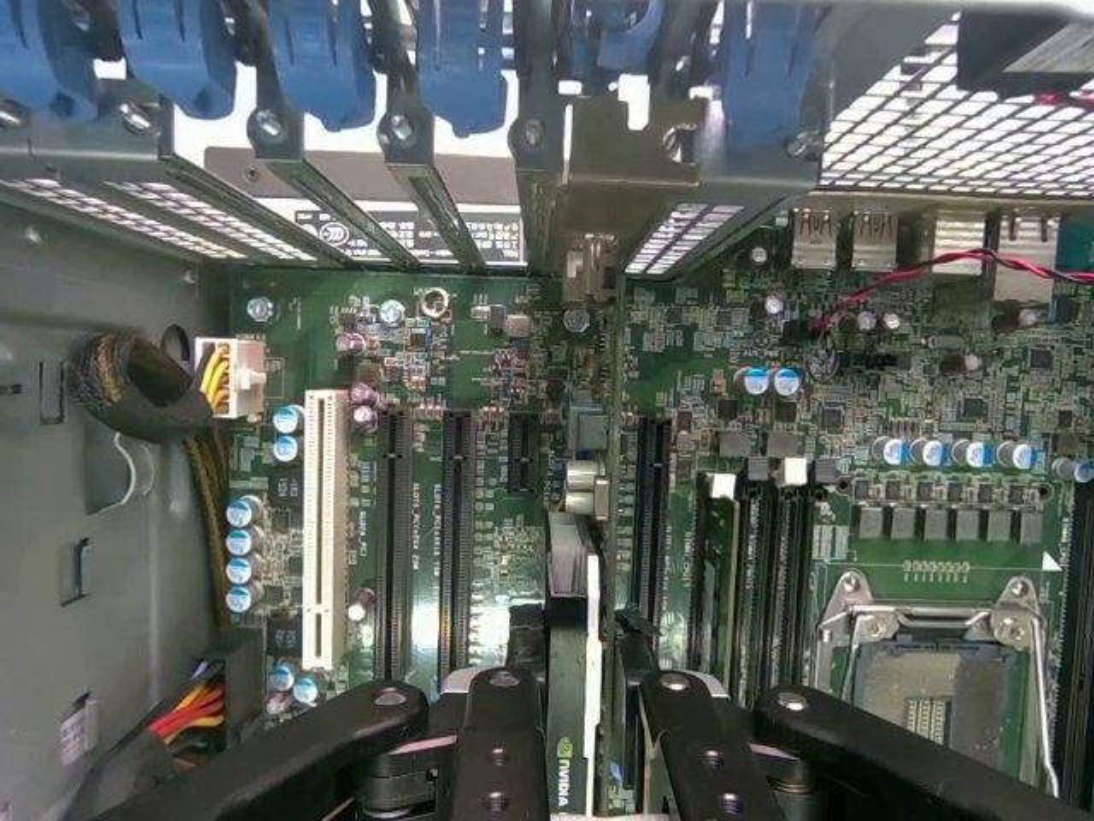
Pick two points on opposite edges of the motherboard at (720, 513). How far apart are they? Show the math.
Actual span ≈ 27.2 cm
Edge pixels: (229, 541), (1076, 494)
Apparent span = sqrt((1076 - 229)^2 + (541 - 494)^2) = 848 px
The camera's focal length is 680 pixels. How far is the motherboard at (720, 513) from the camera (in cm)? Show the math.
Distance = focal length * actual span / apparent span = 680 * 27.2 / 848 = 21.8 cm
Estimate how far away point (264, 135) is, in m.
0.102
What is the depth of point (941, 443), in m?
0.209
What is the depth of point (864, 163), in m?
0.155
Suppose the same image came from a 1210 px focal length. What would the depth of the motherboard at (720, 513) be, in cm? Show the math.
Distance = focal length * actual span / apparent span = 1210 * 27.2 / 848 = 38.8 cm
